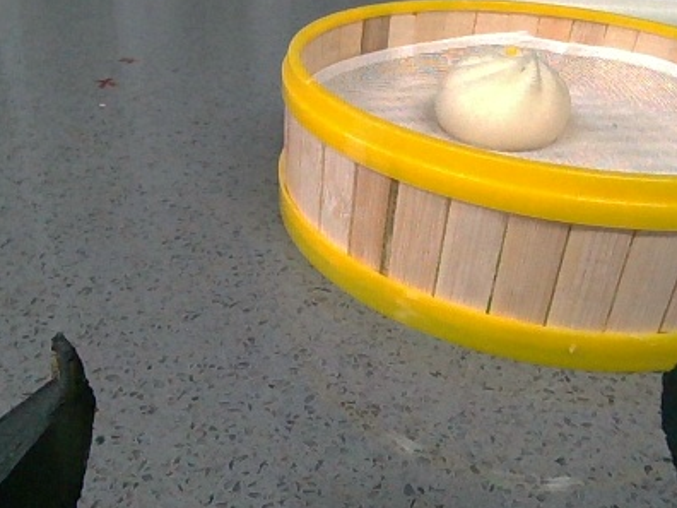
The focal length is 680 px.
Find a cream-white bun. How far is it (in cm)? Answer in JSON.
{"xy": [503, 101], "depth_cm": 27.8}
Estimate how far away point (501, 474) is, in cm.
17.9
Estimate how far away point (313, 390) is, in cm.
20.3
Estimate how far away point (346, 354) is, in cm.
21.8
